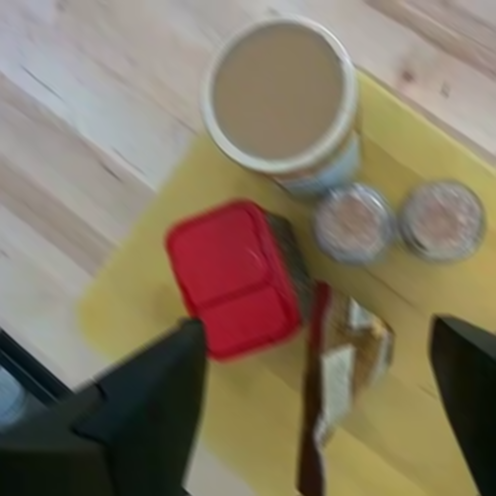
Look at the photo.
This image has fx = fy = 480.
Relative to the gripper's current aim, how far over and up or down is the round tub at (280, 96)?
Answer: left 0.5 in; up 2.0 in
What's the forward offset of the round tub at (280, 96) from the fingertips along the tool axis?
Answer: 3.6 in
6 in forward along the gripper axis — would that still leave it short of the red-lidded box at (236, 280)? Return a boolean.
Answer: false
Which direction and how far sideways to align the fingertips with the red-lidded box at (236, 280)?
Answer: left 1.2 in
